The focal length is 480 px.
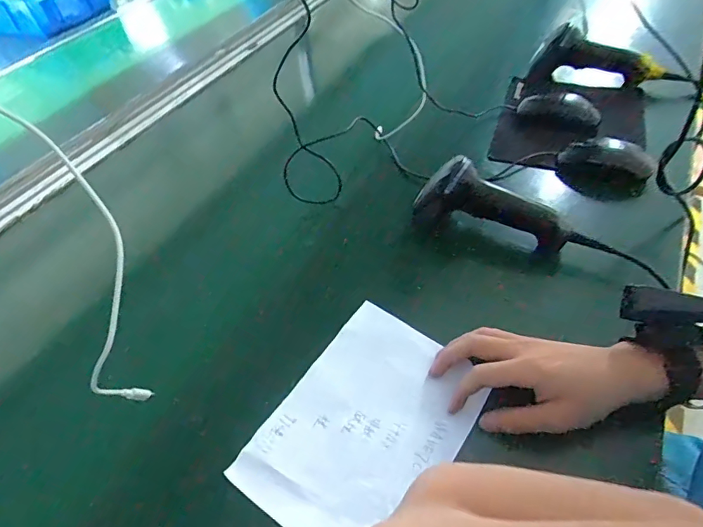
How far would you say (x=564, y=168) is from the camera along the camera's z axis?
2.073 ft

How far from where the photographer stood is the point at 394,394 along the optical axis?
1.434ft

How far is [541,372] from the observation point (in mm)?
383

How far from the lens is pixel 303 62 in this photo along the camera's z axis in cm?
182.5

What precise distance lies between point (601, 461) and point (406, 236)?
32.8 cm

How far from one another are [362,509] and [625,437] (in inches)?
8.79

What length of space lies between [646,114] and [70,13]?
1290mm

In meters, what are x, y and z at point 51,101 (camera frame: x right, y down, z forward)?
(-0.951, -0.514, 1.522)

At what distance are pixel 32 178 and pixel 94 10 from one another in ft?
2.19

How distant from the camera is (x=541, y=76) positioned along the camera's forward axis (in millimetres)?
822

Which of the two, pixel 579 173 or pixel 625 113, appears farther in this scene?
pixel 625 113

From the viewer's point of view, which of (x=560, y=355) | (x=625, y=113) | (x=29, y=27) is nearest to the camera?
(x=560, y=355)

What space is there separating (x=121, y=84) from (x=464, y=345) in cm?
153.4

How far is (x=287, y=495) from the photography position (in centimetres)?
38.0

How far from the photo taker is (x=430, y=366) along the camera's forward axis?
448 millimetres

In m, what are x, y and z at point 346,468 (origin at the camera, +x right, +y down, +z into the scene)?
(-0.004, 0.168, 0.393)

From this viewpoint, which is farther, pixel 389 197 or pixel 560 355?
pixel 389 197

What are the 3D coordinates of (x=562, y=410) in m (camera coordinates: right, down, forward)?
(0.167, 0.116, 0.379)

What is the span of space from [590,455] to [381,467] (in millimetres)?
178

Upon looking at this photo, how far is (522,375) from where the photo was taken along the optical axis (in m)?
0.39

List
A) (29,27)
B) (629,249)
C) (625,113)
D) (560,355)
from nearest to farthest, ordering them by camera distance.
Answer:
(560,355) → (629,249) → (625,113) → (29,27)

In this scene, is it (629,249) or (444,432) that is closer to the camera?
(444,432)

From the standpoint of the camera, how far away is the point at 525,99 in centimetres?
71.8
